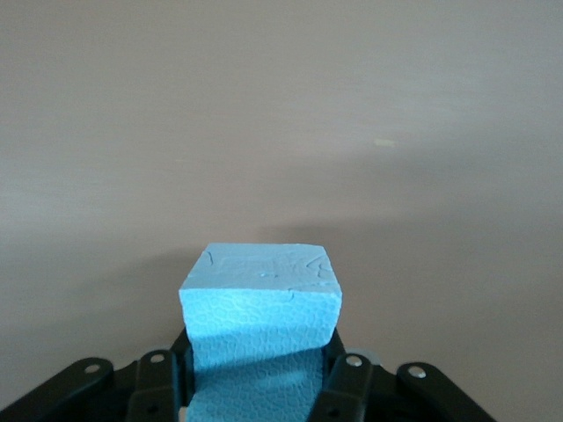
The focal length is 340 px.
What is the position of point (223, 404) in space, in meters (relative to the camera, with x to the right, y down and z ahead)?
(-0.023, 0.073, 0.130)

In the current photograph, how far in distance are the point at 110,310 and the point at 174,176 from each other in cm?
10.1

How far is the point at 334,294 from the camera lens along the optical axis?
12.1 centimetres

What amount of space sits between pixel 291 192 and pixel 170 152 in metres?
0.087

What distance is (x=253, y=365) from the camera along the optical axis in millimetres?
128

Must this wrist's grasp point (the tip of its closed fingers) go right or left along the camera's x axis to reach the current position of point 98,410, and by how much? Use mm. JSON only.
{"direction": "left", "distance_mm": 46}

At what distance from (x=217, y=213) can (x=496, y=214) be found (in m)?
0.221

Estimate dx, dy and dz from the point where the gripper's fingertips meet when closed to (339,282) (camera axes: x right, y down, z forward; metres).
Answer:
(0.052, -0.011, 0.091)

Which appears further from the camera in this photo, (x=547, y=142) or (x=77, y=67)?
(x=547, y=142)

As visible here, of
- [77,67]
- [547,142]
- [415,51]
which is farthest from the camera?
[547,142]

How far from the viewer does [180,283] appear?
0.770ft

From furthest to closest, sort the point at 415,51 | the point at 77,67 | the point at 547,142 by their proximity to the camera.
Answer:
the point at 547,142, the point at 415,51, the point at 77,67

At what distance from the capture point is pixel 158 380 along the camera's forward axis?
100 mm

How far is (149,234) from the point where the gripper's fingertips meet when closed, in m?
0.114

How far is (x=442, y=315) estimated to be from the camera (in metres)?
0.273

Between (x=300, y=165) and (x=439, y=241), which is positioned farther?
(x=439, y=241)

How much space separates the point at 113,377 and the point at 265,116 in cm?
18.0

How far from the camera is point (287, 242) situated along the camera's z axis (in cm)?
24.4

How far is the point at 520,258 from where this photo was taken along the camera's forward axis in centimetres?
27.9

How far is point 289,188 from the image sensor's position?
0.796ft

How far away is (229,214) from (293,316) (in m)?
0.126

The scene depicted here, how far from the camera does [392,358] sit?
26.6 cm

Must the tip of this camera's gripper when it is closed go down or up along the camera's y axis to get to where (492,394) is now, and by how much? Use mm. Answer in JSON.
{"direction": "down", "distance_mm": 88}

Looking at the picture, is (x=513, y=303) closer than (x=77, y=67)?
No

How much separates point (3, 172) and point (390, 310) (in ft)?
0.925

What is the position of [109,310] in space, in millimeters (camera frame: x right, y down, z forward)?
(-118, 65, 228)

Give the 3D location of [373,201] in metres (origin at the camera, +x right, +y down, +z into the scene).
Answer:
(0.067, -0.010, 0.255)
